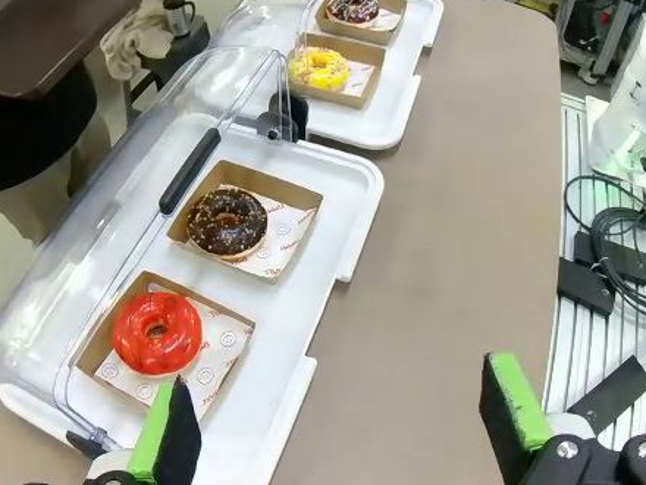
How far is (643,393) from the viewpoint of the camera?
67.4 cm

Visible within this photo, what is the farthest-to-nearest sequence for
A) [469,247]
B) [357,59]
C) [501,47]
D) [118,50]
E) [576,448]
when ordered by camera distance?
1. [118,50]
2. [501,47]
3. [357,59]
4. [469,247]
5. [576,448]

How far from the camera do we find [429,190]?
68.8 cm

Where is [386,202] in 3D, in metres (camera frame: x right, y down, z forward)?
(0.081, -0.051, 0.670)

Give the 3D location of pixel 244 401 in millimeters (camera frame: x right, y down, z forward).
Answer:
(-75, 156, 500)

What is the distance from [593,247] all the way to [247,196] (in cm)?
58.1

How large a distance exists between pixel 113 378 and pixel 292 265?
230mm

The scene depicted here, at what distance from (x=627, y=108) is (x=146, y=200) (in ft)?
2.910

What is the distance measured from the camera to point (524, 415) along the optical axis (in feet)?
0.385

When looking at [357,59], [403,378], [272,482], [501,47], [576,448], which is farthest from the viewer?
[501,47]

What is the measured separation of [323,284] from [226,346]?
12.6cm

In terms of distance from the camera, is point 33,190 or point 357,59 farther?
point 33,190

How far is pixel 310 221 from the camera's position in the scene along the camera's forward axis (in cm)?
62.2

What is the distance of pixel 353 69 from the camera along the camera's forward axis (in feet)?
2.676

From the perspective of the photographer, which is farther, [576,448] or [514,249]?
[514,249]

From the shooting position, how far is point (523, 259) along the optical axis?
0.637m

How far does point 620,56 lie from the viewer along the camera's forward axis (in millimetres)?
2430

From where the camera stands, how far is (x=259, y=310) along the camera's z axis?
1.833ft

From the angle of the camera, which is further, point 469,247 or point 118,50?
point 118,50

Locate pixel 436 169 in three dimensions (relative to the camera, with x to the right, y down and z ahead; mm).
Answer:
(155, -98, 708)

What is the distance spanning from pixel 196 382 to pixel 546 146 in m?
0.600

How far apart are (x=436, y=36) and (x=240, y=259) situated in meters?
0.581

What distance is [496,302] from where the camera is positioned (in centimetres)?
60.0
